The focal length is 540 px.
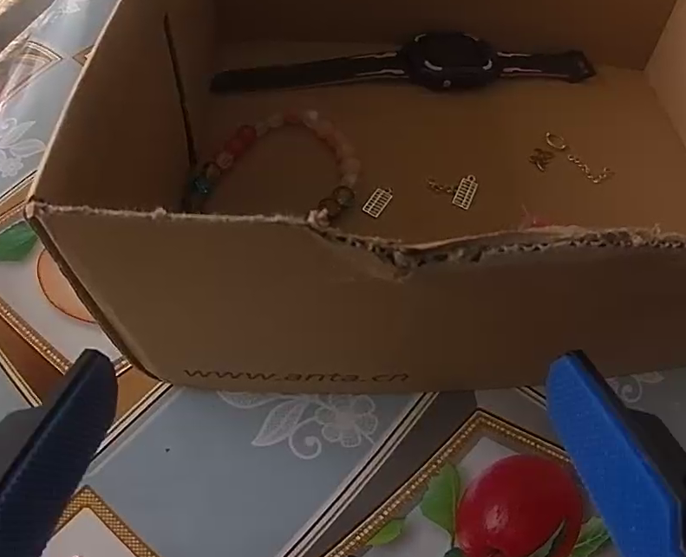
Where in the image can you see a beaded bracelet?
(316, 141)

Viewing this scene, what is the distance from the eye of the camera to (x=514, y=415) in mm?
198

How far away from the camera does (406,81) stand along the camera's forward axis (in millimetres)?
286

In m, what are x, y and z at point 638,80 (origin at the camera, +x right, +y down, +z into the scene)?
(0.206, -0.130, 0.309)

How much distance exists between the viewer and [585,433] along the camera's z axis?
9.4 centimetres

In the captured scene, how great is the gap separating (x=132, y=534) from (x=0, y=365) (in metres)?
0.089

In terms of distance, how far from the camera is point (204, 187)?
0.237 metres

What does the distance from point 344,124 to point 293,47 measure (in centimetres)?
7.2

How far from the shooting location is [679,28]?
264 millimetres

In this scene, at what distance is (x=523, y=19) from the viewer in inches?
11.22

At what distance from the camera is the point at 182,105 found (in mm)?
218

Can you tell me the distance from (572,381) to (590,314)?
4.7 cm

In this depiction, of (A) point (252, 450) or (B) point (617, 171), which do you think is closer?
(A) point (252, 450)

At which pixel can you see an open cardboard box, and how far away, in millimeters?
[412, 306], 128 millimeters

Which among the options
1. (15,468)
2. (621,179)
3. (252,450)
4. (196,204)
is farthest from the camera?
(621,179)

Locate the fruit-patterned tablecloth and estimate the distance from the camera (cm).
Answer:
[186, 435], 18.7 cm

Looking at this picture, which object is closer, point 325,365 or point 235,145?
point 325,365

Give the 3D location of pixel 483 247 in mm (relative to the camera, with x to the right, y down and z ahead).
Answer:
(29, -6, 108)

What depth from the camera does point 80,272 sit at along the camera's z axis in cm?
11.8

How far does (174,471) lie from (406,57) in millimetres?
244

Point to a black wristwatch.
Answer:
(442, 61)
